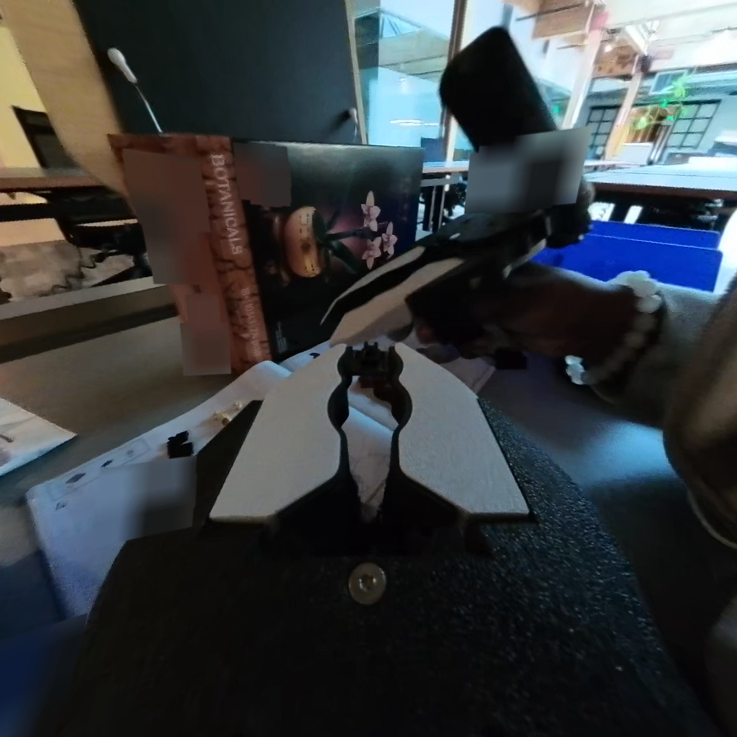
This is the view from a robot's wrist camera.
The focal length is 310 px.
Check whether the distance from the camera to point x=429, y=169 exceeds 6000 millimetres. No
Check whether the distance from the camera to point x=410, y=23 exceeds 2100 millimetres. Yes
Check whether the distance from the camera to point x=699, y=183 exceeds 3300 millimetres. No
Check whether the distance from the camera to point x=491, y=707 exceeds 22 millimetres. Yes
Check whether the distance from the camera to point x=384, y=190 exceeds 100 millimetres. Yes
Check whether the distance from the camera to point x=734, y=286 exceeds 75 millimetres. Yes
